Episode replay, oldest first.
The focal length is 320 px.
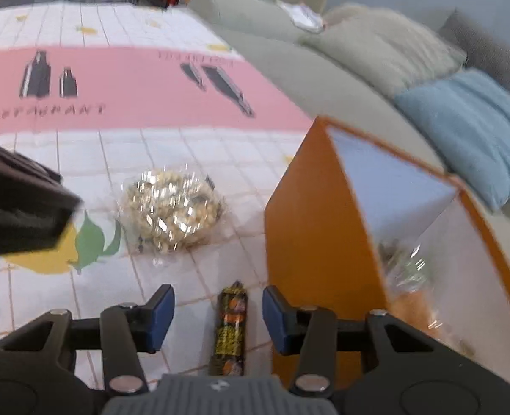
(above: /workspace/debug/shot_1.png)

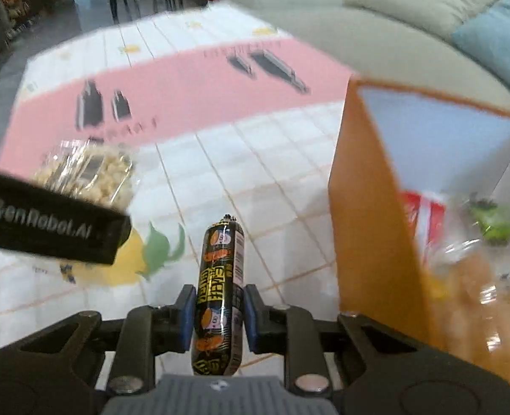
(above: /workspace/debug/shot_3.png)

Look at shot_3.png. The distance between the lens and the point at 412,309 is 110 millimetres.
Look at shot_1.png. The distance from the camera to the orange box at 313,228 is 214 millimetres.
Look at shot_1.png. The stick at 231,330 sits 196 millimetres from the camera.
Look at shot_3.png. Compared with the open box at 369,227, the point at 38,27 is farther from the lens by 2716 millimetres.
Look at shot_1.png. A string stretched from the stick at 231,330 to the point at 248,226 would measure 120 millimetres.
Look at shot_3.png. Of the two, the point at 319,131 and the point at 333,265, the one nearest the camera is the point at 333,265.
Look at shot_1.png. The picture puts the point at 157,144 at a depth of 332 millimetres.
